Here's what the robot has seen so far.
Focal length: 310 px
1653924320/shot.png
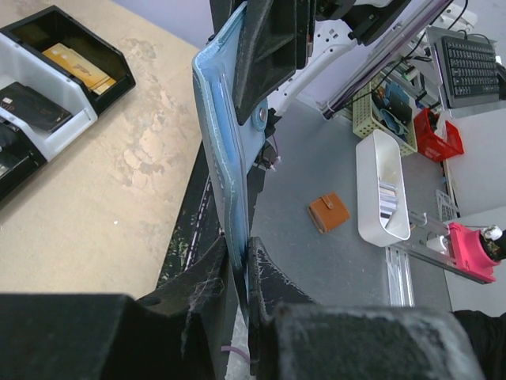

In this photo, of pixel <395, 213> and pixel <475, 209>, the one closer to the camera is pixel <395, 213>.
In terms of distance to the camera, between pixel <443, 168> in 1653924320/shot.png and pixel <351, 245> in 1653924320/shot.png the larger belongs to pixel <443, 168> in 1653924320/shot.png.
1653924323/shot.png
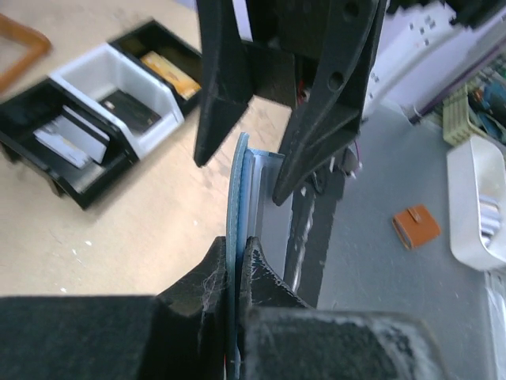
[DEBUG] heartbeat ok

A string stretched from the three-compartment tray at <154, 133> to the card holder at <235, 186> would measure 17.9 inches.
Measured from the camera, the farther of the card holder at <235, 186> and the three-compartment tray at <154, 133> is the three-compartment tray.
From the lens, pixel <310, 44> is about 7.2 inches away.
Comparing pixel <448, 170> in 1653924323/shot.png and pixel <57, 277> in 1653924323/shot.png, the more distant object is pixel <448, 170> in 1653924323/shot.png.
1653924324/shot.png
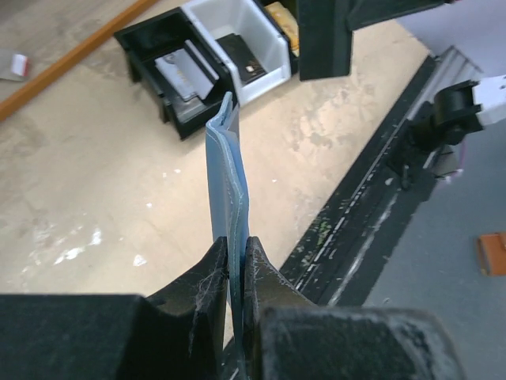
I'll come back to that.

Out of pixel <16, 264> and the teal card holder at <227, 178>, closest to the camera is the teal card holder at <227, 178>.
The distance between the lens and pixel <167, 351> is 1.7 inches.
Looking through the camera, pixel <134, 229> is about 18.3 inches away.
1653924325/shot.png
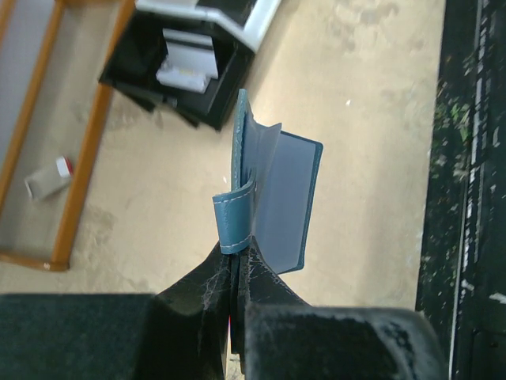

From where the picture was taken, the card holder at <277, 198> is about 7.5 inches away.
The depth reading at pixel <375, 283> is 13.0 inches.
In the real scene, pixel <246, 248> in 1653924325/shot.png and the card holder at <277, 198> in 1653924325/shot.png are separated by 2.8 inches, point to point.
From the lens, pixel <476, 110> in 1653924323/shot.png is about 34.4 inches away.
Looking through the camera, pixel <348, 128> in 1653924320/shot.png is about 38.4 inches away.
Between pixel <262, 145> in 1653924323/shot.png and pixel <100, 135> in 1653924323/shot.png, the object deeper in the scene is pixel <262, 145> in 1653924323/shot.png.
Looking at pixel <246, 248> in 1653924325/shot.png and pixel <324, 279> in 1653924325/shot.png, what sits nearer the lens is pixel <246, 248> in 1653924325/shot.png.
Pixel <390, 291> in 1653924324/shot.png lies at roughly 21.0 inches from the camera.
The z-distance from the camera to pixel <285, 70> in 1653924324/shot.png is 22.0 inches.
